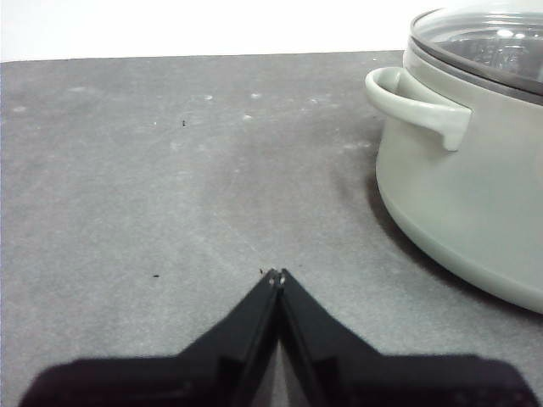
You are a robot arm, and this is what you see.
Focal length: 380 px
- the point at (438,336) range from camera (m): 0.231
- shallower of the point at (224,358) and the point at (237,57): point at (224,358)
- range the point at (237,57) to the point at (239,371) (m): 0.676
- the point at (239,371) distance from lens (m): 0.070
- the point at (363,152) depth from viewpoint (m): 0.411
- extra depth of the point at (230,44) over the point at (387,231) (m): 0.378
